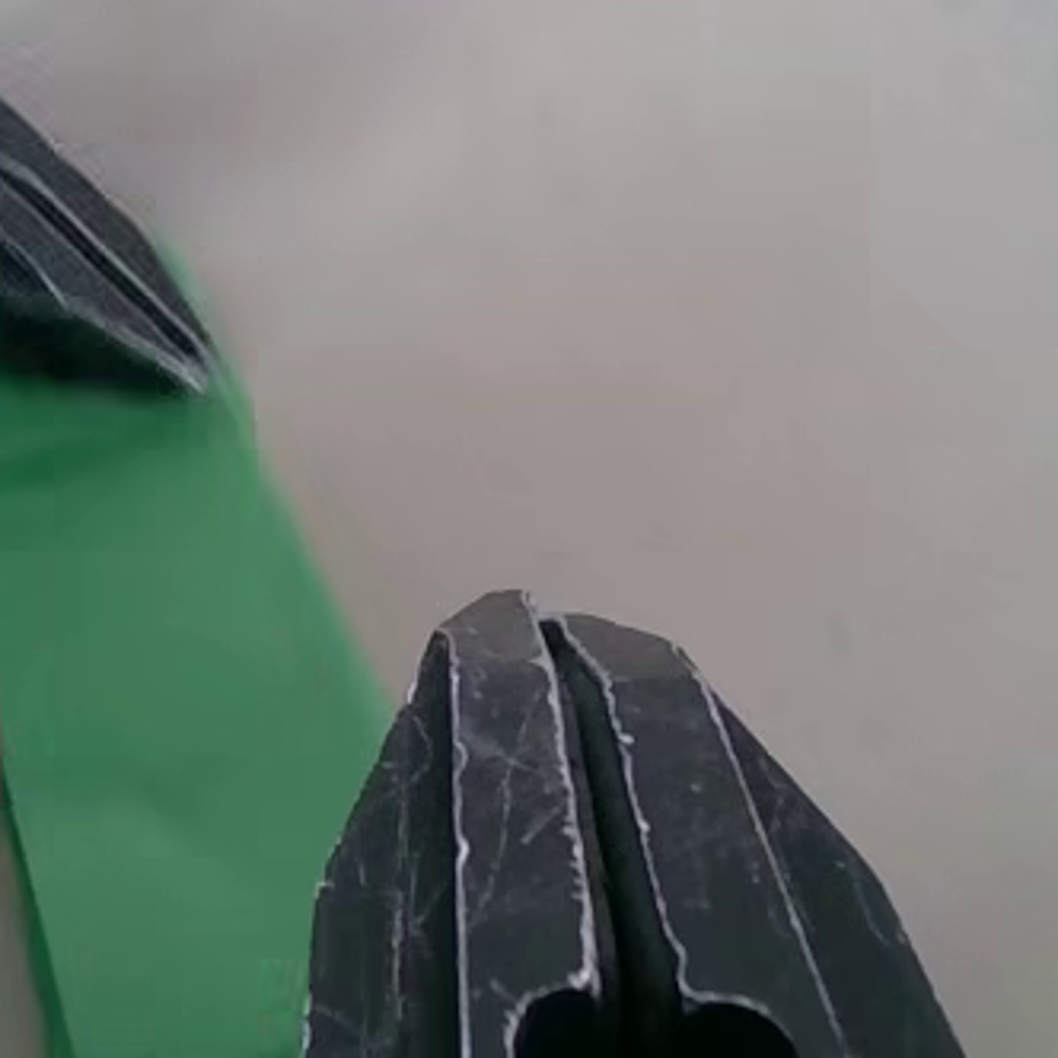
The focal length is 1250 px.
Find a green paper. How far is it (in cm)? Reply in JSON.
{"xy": [189, 709], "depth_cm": 12.8}
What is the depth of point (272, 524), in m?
0.143
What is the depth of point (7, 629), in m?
0.134
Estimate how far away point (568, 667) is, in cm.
8.1
